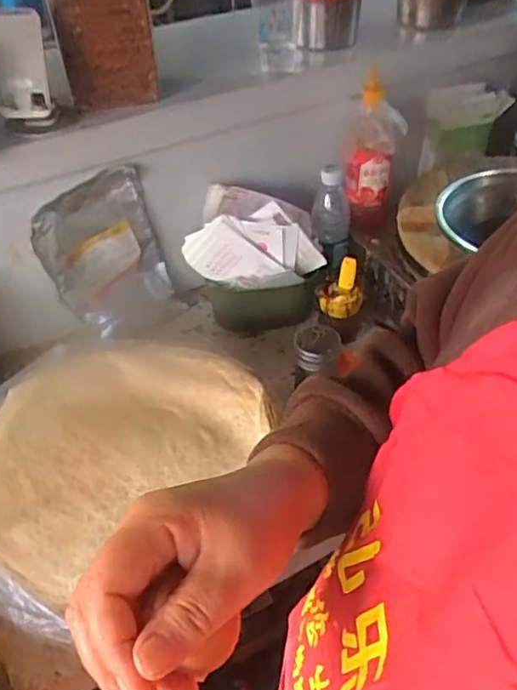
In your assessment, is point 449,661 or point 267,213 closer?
point 449,661

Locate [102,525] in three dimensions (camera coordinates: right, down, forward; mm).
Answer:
(-177, 206, 694)

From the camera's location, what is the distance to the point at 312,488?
1.038 feet

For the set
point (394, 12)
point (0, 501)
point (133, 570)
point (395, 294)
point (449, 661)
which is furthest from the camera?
point (394, 12)

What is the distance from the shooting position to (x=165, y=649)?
22.4cm

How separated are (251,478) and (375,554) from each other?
0.230ft

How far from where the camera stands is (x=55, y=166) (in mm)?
881

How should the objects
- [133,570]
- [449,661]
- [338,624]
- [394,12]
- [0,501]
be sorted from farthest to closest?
[394,12], [0,501], [338,624], [133,570], [449,661]

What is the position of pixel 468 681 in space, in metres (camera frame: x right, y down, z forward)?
(0.072, 0.115, 0.199)

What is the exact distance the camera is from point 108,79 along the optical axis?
902mm

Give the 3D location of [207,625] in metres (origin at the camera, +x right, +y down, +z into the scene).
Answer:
(-0.020, 0.110, 0.234)

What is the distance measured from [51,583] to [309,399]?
43.8cm

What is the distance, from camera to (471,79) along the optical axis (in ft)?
3.71

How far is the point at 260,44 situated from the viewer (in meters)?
0.98

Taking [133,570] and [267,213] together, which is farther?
[267,213]

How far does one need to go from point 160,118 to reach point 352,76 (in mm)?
390

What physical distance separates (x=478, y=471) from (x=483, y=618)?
0.06 m

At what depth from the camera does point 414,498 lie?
10.61 inches

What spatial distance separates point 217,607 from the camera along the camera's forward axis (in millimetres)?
238

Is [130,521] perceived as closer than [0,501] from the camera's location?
Yes

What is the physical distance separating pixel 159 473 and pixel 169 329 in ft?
1.21

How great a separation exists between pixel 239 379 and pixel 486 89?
0.74m

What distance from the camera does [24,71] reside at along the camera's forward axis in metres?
0.94
